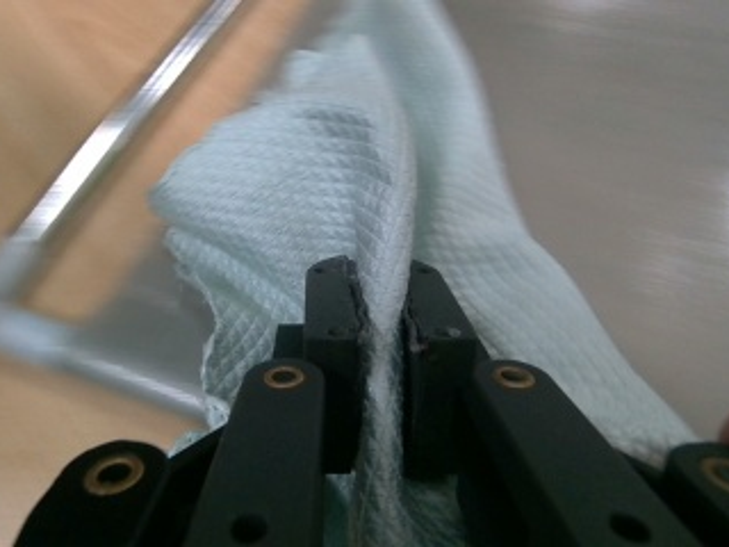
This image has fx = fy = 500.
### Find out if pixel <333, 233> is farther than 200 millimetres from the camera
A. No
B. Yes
A

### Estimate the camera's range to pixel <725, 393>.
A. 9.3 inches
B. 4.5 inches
B

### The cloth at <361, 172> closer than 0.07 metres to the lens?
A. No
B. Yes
A

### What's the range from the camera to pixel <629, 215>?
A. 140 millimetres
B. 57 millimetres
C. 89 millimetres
A

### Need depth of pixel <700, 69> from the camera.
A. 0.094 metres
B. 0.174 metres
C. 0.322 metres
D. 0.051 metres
B

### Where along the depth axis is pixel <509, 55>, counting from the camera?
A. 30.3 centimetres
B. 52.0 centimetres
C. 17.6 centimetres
C

